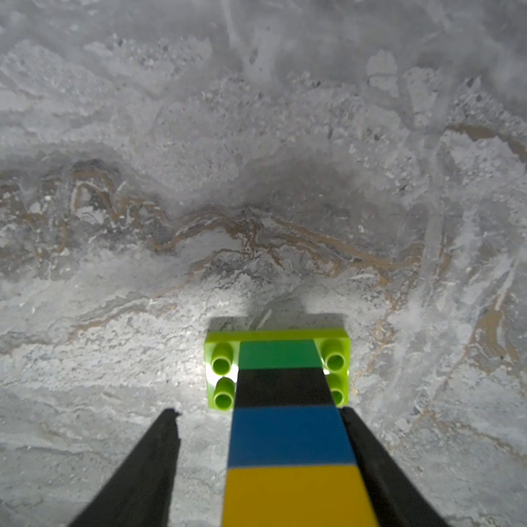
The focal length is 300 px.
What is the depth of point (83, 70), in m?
0.114
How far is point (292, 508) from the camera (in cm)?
6.1
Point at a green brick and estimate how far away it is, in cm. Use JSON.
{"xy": [268, 354], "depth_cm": 11.7}
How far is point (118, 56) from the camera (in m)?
0.113
